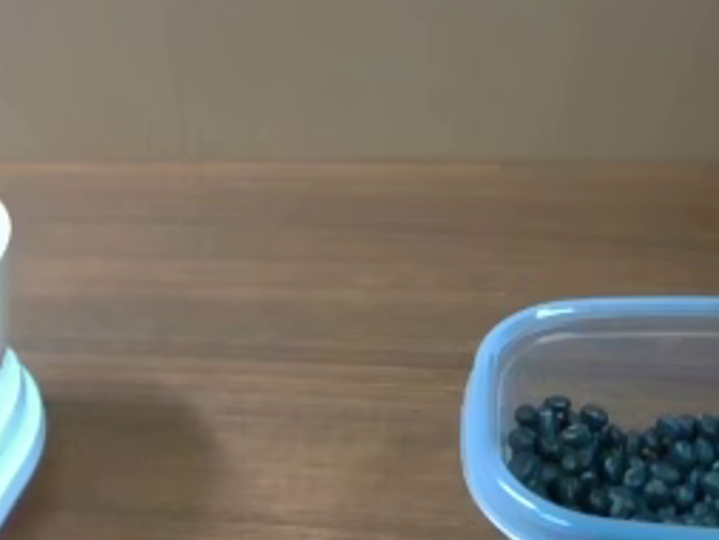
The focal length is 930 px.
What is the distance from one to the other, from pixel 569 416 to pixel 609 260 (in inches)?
7.39

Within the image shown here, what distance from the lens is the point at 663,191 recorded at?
0.568 meters

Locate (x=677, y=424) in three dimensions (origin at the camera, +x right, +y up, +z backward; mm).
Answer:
(117, -57, -338)

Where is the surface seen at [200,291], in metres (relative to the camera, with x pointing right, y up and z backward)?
(-0.084, -0.011, -0.501)

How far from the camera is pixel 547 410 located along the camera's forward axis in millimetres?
332

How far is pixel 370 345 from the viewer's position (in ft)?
1.473

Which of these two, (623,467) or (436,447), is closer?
(623,467)

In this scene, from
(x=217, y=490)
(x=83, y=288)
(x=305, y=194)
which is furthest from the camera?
(x=305, y=194)

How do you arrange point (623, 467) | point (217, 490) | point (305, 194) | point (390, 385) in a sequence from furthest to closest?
point (305, 194) → point (390, 385) → point (217, 490) → point (623, 467)

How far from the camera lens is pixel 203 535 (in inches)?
13.88

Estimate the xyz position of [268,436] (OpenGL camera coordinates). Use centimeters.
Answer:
(-3.8, -6.9, -39.7)

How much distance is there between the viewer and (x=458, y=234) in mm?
537

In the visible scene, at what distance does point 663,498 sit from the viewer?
31.3cm

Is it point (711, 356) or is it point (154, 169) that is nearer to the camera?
point (711, 356)

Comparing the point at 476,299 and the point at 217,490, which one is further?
the point at 476,299

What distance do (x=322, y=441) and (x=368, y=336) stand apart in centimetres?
7.7

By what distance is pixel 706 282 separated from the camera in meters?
0.478

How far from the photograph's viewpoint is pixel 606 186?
581mm

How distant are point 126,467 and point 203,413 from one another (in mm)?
41

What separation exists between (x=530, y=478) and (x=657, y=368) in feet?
0.217

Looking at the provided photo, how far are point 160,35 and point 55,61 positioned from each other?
0.261 ft

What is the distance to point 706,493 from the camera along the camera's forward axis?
1.035 ft

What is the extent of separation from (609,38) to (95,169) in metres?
0.361
